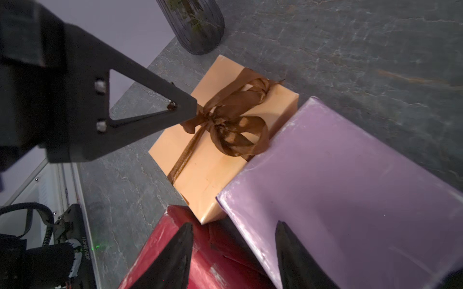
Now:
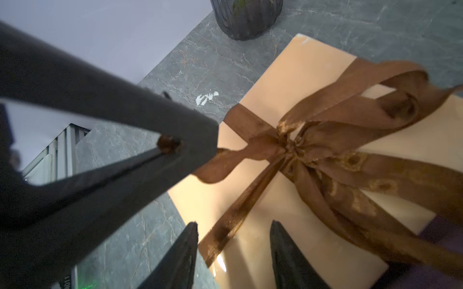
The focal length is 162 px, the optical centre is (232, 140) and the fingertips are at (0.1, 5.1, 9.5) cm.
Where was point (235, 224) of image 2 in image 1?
[186, 158]
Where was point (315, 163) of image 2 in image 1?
[220, 124]
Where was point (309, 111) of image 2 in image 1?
[218, 99]
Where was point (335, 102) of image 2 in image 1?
[228, 92]
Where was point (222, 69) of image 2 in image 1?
[187, 76]
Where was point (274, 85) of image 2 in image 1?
[205, 86]
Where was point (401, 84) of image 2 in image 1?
[255, 83]
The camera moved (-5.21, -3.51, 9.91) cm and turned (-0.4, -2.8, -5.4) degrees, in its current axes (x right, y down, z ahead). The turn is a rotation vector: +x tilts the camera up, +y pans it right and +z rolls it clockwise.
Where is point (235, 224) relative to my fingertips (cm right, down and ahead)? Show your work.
In image 1: (186, 158)
Lens distortion: small
With the camera's turn undone = (186, 158) rotated by (0.4, 2.8, 5.4) degrees = (193, 153)
Disparity in y = 153 - 224 = -71 px
Pixels from centre = 153 - 140 = 13 px
Depth = (focal length * move down - pixels from centre * move ahead) / disparity = (162 * (-3.51) - 13 * 9.91) / (-71) = (-568.62 - 128.83) / (-71) = -697.45 / (-71) = 9.8 cm
Right of the camera: about 0.2 cm
Down from the camera: about 4.8 cm
From the fingertips = (right, down, depth) - fingertips = (0.2, 4.8, 9.8) - (0.1, 5.1, 9.5) = (0.1, -0.3, 0.3) cm
If I closed now, would that point be between the fingertips? yes
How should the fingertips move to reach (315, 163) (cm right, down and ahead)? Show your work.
In image 1: (220, 124)
Lens distortion: small
With the camera's turn undone = (220, 124) rotated by (0.4, 2.8, 5.4) degrees = (230, 122)
Disparity in x = 230 - 315 = -85 px
Pixels from centre = 230 - 232 = -2 px
Depth = (focal length * move right - pixels from centre * move ahead) / disparity = (162 * (-5.21) - (-2) * 9.91) / (-85) = (-844.02 - (-19.82)) / (-85) = -824.2 / (-85) = 9.7 cm
Right of the camera = (x - centre x) * depth / focal length = (315 - 232) * 9.7 / 162 = 5.0 cm
Down from the camera = (y - centre y) * depth / focal length = (163 - 140) * 9.7 / 162 = 1.4 cm
From the fingertips = (right, down, depth) - fingertips = (5.0, 1.4, 9.7) - (0.1, 5.1, 9.5) = (4.9, -3.7, 0.2) cm
If I closed now, would that point be between the fingertips? no
